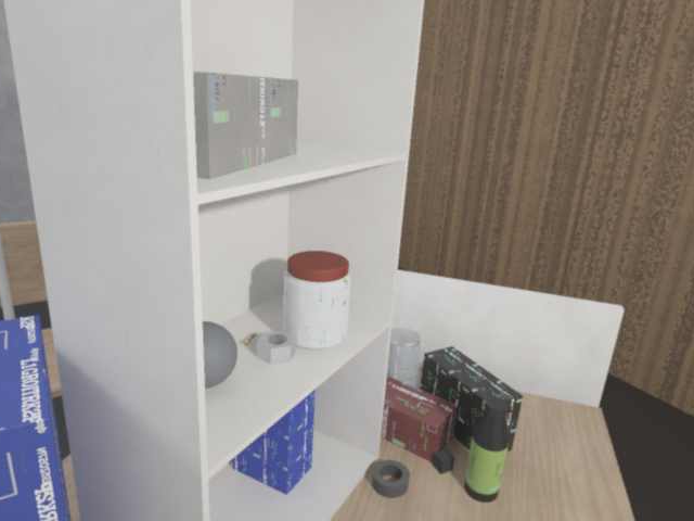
What distance is the nut at pixel (275, 351) from the camera at? Tell me briefly.
Answer:
The depth at the nut at pixel (275, 351) is 56.1 cm.
What distance is the spot at pixel (392, 381) from the camera at? Tell me briefly.
Answer:
The depth at the spot at pixel (392, 381) is 85.0 cm.
What distance is the bottle at pixel (488, 452) from the camera at? Tell me briefly.
Answer:
The depth at the bottle at pixel (488, 452) is 66.3 cm.
What distance is the cube at pixel (442, 461) from the camera at? Tell me briefly.
Answer:
The depth at the cube at pixel (442, 461) is 73.1 cm.
What distance is the spot at pixel (351, 368) from the camera at? Tell me briefly.
Answer:
The depth at the spot at pixel (351, 368) is 73.8 cm.
What distance is the spot at pixel (658, 348) from the camera at? Tell me briefly.
Answer:
The depth at the spot at pixel (658, 348) is 239.2 cm.
